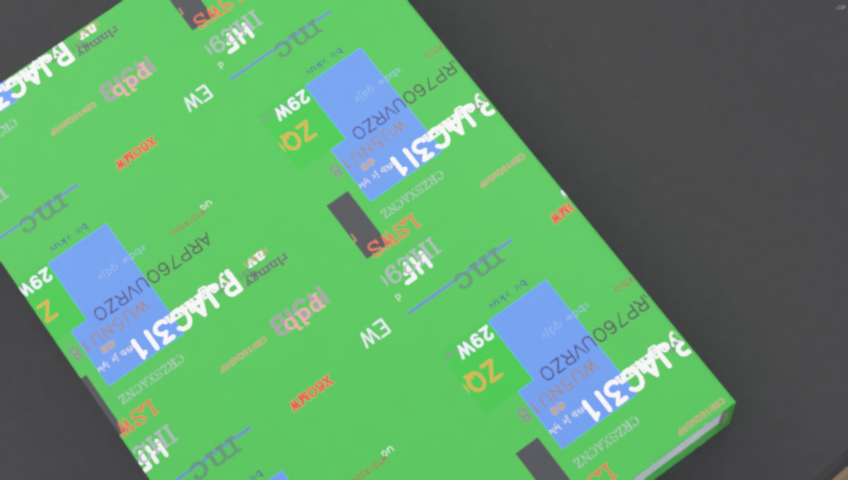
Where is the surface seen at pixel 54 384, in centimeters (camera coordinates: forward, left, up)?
(61.0, 12.0, -4.7)

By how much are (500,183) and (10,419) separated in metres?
0.176

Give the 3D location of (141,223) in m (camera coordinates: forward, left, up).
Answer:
(0.594, 0.089, 0.005)

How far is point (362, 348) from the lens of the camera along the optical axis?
0.575 meters

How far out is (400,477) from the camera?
561mm

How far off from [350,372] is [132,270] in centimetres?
7.7

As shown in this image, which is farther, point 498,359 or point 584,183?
point 584,183

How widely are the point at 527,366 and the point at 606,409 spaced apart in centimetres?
2.7

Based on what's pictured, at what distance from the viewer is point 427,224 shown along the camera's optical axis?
0.587m

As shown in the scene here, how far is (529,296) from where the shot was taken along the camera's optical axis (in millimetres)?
576

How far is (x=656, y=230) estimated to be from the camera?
2.003 feet

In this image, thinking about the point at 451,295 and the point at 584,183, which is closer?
the point at 451,295

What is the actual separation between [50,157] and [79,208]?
2.1cm

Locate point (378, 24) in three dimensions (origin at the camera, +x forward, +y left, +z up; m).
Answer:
(0.611, 0.015, 0.070)

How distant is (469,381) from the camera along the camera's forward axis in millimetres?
569

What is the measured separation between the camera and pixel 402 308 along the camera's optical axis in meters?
0.578

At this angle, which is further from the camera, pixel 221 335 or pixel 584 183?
pixel 584 183

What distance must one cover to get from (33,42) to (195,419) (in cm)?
16.0

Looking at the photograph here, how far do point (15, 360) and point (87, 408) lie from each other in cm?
3.0

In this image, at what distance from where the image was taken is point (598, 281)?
1.891ft

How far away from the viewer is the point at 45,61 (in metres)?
0.616
